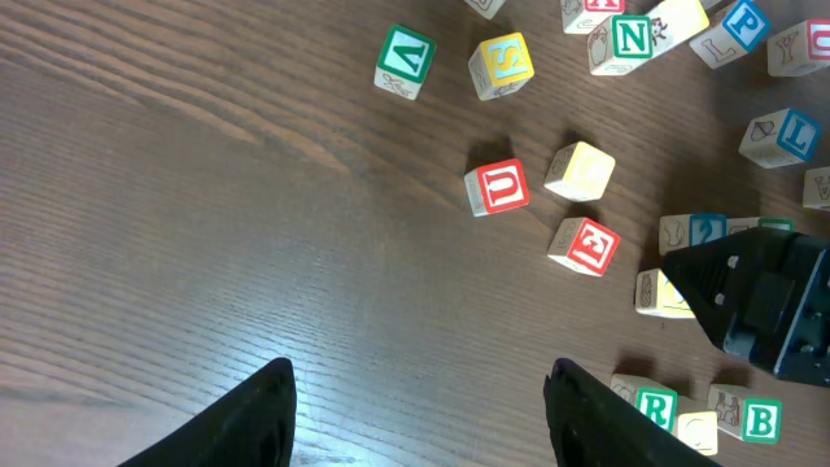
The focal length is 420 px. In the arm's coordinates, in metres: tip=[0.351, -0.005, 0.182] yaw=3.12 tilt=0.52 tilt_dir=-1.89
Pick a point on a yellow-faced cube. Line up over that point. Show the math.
Yellow-faced cube: pixel (580, 170)
Where the gripper would land: (368, 295)
Error right in the image ≈ 0.133 m
Error up in the image ≈ 0.084 m
Image right, in the arm's axes = (cos(yaw), sin(yaw)) = (cos(3.12), sin(3.12)) = (-1.000, 0.022)
Image up, in the arm's axes = (-sin(yaw), cos(yaw)) = (-0.022, -1.000)
Move = error right × image right + error up × image up = 0.133 × (-1.000, 0.022) + 0.084 × (-0.022, -1.000) = (-0.135, -0.081) m
Target = tip + move = (0.351, -0.005) + (-0.135, -0.081) = (0.216, -0.086) m
Distance to move = √((-0.135)² + (-0.081)²) = 0.157 m
Already lined up (within 0.02 m)? 0.157 ≥ 0.02, so no
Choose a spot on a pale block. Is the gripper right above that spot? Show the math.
Pale block: pixel (782, 135)
Where the gripper would land: (368, 295)
Error right in the image ≈ 0.290 m
Error up in the image ≈ 0.115 m
Image right, in the arm's axes = (cos(yaw), sin(yaw)) = (cos(3.12), sin(3.12)) = (-1.000, 0.022)
Image up, in the arm's axes = (-sin(yaw), cos(yaw)) = (-0.022, -1.000)
Move = error right × image right + error up × image up = 0.290 × (-1.000, 0.022) + 0.115 × (-0.022, -1.000) = (-0.293, -0.109) m
Target = tip + move = (0.351, -0.005) + (-0.293, -0.109) = (0.058, -0.114) m
Distance to move = √((-0.293)² + (-0.109)²) = 0.313 m
Lined up (within 0.02 m)? 0.313 ≥ 0.02, so no
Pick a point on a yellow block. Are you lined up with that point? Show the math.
Yellow block: pixel (506, 52)
Where the gripper would land: (368, 295)
Error right in the image ≈ 0.083 m
Error up in the image ≈ 0.157 m
Image right, in the arm's axes = (cos(yaw), sin(yaw)) = (cos(3.12), sin(3.12)) = (-1.000, 0.022)
Image up, in the arm's axes = (-sin(yaw), cos(yaw)) = (-0.022, -1.000)
Move = error right × image right + error up × image up = 0.083 × (-1.000, 0.022) + 0.157 × (-0.022, -1.000) = (-0.086, -0.155) m
Target = tip + move = (0.351, -0.005) + (-0.086, -0.155) = (0.265, -0.160) m
Distance to move = √((-0.086)² + (-0.155)²) = 0.177 m
Lined up (within 0.02 m)? 0.177 ≥ 0.02, so no
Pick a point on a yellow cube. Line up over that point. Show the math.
Yellow cube: pixel (695, 419)
Where the gripper would land: (368, 295)
Error right in the image ≈ 0.222 m
Error up in the image ≈ -0.083 m
Image right, in the arm's axes = (cos(yaw), sin(yaw)) = (cos(3.12), sin(3.12)) = (-1.000, 0.022)
Image up, in the arm's axes = (-sin(yaw), cos(yaw)) = (-0.022, -1.000)
Move = error right × image right + error up × image up = 0.222 × (-1.000, 0.022) + (-0.083) × (-0.022, -1.000) = (-0.220, 0.088) m
Target = tip + move = (0.351, -0.005) + (-0.220, 0.088) = (0.131, 0.083) m
Distance to move = √((-0.220)² + 0.088²) = 0.237 m
Already lined up (within 0.02 m)? 0.237 ≥ 0.02, so no
